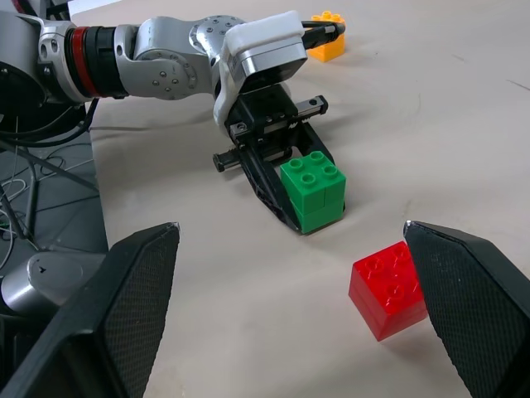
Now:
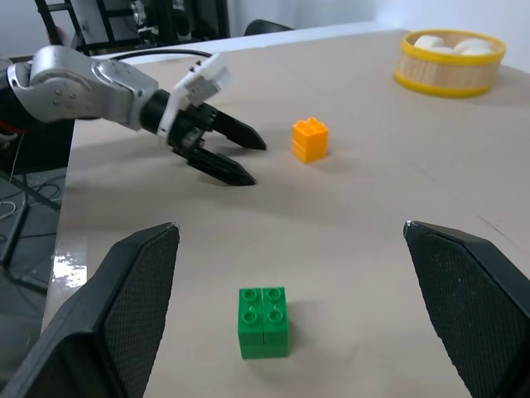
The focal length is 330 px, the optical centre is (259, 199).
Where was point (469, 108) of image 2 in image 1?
out of view
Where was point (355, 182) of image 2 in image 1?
[379, 71]
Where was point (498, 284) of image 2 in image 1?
on the gripper
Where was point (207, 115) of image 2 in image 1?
moved
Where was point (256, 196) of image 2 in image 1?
hidden
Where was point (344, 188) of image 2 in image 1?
[369, 79]
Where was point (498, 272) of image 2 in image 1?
on the gripper
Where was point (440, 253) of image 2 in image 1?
on the gripper
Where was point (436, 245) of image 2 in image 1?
on the gripper
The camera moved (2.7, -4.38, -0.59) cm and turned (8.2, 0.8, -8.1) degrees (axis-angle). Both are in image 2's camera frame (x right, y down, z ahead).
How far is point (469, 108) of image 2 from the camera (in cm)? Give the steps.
Match in image 1: out of view, so can't triangulate
Depth by eye ≈ 47.6 cm
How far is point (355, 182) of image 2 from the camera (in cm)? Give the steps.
Match in image 1: (379, 71)
Lens distortion: small
Without the rotation = (379, 71) rotated by (-8.2, -0.8, 8.1) degrees = (382, 140)
Parallax in y = 140 - 182 = -42 px
Pixels from centre = 140 - 199 = -59 px
Depth = (focal length · move down - pixels from centre · move ahead) / parallax = (330 · (-4.38) - (-59) · (-0.59)) / (-42) = (-1445.4 - 34.81) / (-42) = -1480.21 / (-42) = 35.2 cm
